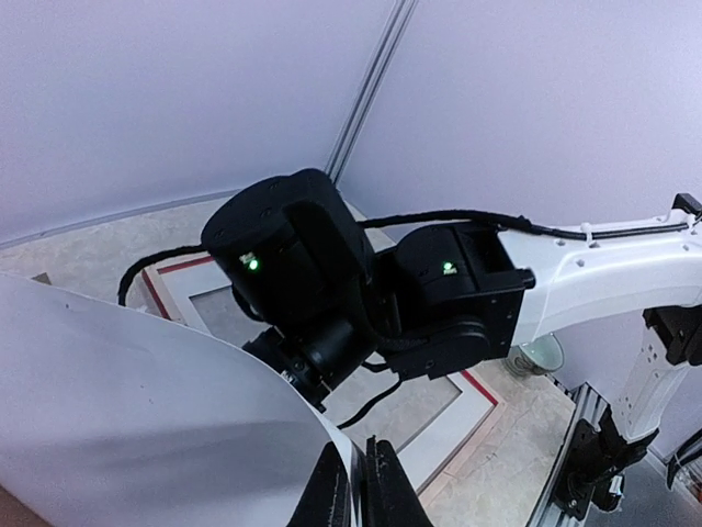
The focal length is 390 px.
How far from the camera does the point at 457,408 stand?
19.31 inches

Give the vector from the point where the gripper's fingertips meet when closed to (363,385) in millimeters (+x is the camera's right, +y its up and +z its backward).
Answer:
(13, -102, -379)

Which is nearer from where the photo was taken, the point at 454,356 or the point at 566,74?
the point at 454,356

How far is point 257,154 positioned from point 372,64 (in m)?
0.318

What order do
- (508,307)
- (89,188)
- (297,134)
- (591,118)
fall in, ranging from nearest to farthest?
(508,307), (89,188), (591,118), (297,134)

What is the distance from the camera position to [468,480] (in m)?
0.414

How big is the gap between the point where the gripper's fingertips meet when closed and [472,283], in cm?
11.7

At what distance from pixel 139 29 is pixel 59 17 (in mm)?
113

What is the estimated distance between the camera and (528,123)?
0.611 m

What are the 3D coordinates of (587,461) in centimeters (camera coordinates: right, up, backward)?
(34.7, -29.1, -44.6)

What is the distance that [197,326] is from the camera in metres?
0.440

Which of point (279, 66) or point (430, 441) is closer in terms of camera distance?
point (430, 441)

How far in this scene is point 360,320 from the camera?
0.627 feet

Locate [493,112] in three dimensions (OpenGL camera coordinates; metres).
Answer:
(0.261, 0.280, -0.648)

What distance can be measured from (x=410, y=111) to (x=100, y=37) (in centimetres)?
59.9

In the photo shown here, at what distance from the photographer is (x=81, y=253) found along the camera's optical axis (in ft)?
1.466

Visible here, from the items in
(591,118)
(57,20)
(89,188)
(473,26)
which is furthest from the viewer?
(473,26)

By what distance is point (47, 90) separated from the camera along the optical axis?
335 millimetres

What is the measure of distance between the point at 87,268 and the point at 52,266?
53 mm

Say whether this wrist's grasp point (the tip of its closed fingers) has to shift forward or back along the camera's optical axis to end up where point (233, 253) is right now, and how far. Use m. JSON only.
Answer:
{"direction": "forward", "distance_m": 0.075}

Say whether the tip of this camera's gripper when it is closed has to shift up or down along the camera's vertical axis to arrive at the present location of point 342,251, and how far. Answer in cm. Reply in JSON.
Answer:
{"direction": "up", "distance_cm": 5.6}

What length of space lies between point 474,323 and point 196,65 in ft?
1.715

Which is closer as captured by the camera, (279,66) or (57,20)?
(57,20)

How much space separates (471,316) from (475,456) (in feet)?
1.169

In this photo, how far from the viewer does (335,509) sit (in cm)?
6.3

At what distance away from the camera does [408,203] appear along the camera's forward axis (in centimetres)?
82.7

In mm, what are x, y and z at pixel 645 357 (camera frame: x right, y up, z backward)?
(302, -96, -311)
